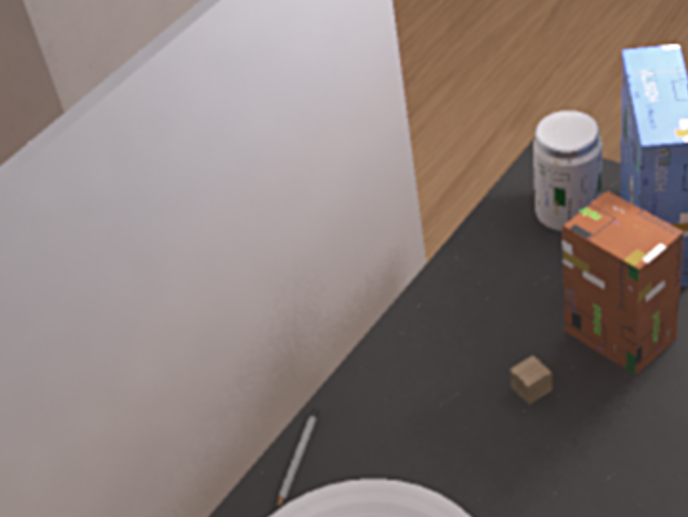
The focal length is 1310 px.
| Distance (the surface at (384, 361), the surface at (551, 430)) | 0.21 m. |
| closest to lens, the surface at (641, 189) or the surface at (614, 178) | The surface at (641, 189). |
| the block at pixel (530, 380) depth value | 1.35 m. |
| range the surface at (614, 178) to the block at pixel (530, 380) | 0.37 m. |
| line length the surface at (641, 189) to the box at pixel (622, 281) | 0.12 m. |
